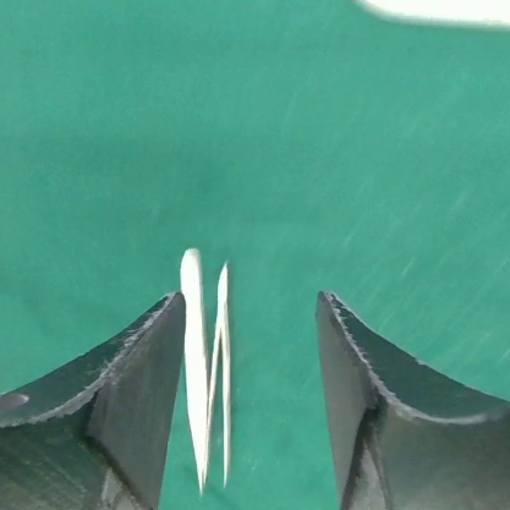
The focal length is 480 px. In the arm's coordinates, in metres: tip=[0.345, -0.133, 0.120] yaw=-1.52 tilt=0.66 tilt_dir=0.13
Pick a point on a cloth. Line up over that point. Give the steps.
Cloth: at (368, 168)
Spot straight below the gripper: (272, 229)
Gap right in the image ≈ 0.050 m
Gap up in the image ≈ 0.033 m
Image right, in the arm's axes = (cos(yaw), sin(yaw)) = (cos(-1.52), sin(-1.52)) = (0.051, -0.999)
Image up, in the arm's axes = (-sin(yaw), cos(yaw)) = (0.999, 0.051)
Move = gap right × image right + gap up × image up = 0.050 × (0.051, -0.999) + 0.033 × (0.999, 0.051) = (0.036, -0.048) m
Target = tip + move = (0.345, -0.133) + (0.036, -0.048) = (0.381, -0.181) m
Length of the move = √(0.036² + (-0.048)²) = 0.060 m
Lined up already (within 0.02 m)? 0.060 ≥ 0.02, so no
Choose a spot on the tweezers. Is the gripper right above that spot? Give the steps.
Tweezers: at (225, 312)
Spot straight below the gripper: (272, 229)
Gap right in the image ≈ -0.025 m
Gap up in the image ≈ -0.047 m
Image right, in the arm's axes = (cos(yaw), sin(yaw)) = (cos(-1.52), sin(-1.52)) = (0.051, -0.999)
Image up, in the arm's axes = (-sin(yaw), cos(yaw)) = (0.999, 0.051)
Move = gap right × image right + gap up × image up = -0.025 × (0.051, -0.999) + (-0.047) × (0.999, 0.051) = (-0.048, 0.023) m
Target = tip + move = (0.345, -0.133) + (-0.048, 0.023) = (0.297, -0.110) m
Length of the move = √((-0.048)² + 0.023²) = 0.053 m
Lined up (within 0.02 m)? 0.053 ≥ 0.02, so no
